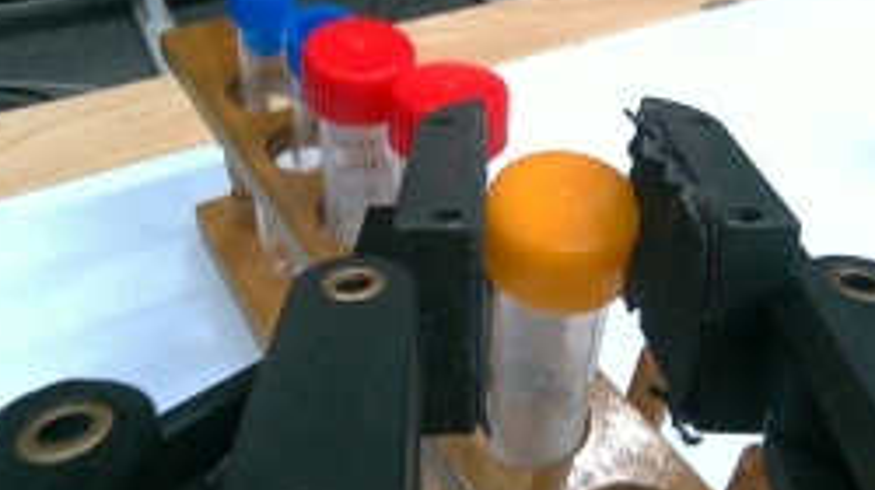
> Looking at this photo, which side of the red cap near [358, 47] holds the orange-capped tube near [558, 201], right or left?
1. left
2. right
2. right
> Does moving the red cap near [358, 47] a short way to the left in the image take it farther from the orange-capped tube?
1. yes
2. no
1. yes
